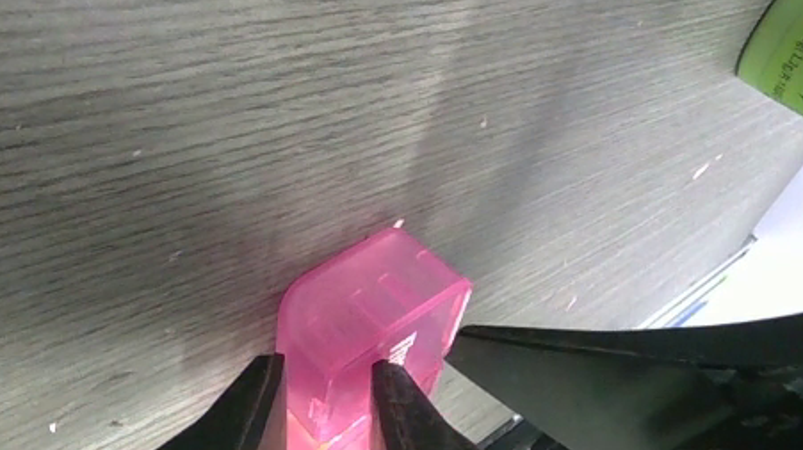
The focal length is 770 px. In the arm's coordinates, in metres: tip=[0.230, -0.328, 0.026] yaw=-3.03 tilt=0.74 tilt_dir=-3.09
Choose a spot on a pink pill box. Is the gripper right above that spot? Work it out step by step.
Pink pill box: pixel (374, 306)
Spot straight below the gripper: (317, 366)
Offset right in the picture ≈ 0.011 m
Offset up in the picture ≈ 0.013 m
Picture right, in the arm's axes = (cos(yaw), sin(yaw)) = (cos(-3.03), sin(-3.03)) = (-0.994, -0.111)
Picture up, in the arm's axes = (-sin(yaw), cos(yaw)) = (0.111, -0.994)
Move = offset right * picture right + offset up * picture up = 0.011 * (-0.994, -0.111) + 0.013 * (0.111, -0.994) = (-0.009, -0.014) m
Target = tip + move = (0.230, -0.328) + (-0.009, -0.014) = (0.221, -0.342) m
Length of the move = sqrt((-0.009)^2 + (-0.014)^2) = 0.017 m
Lined up (within 0.02 m)? 0.017 < 0.02, so yes
